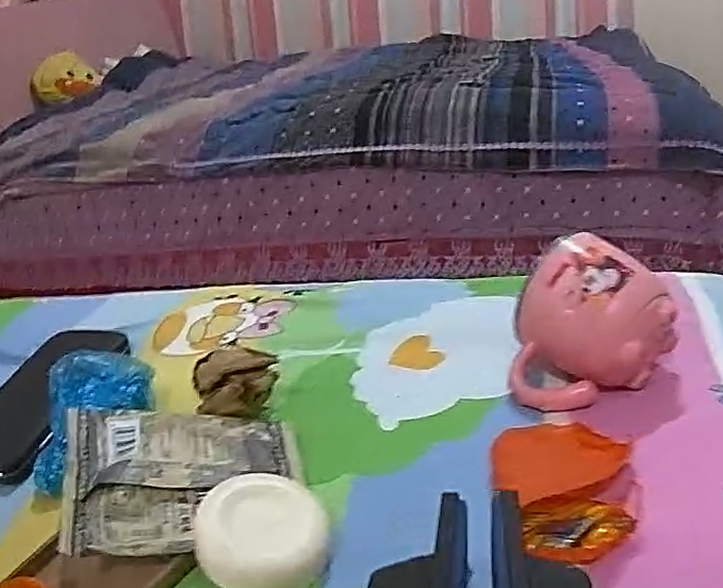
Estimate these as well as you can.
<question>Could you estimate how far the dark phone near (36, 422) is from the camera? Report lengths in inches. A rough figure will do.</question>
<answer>15 inches</answer>
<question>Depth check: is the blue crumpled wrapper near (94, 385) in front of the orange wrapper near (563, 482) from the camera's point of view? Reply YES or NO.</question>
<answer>NO</answer>
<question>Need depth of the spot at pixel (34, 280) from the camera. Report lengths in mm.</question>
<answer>1453 millimeters</answer>
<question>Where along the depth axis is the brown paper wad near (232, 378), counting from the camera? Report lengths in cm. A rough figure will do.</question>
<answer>36 centimeters</answer>
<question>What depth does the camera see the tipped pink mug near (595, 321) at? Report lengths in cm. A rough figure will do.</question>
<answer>33 centimeters</answer>
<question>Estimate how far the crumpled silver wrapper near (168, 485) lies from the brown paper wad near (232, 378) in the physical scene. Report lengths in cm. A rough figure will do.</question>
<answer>8 centimeters</answer>
